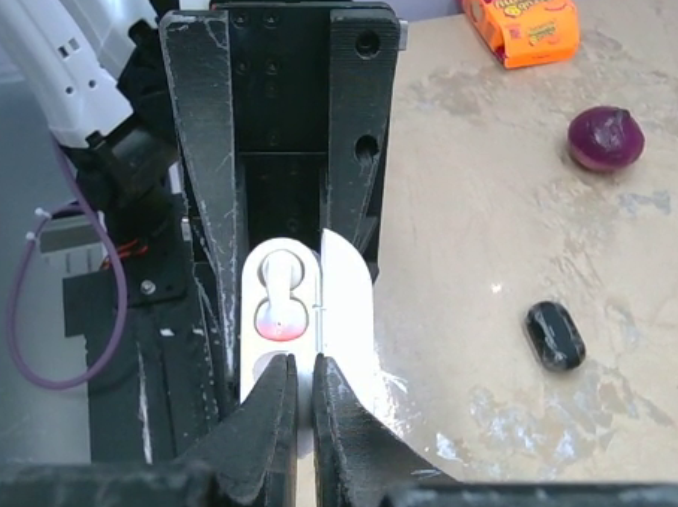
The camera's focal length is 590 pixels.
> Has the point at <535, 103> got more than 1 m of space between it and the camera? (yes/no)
No.
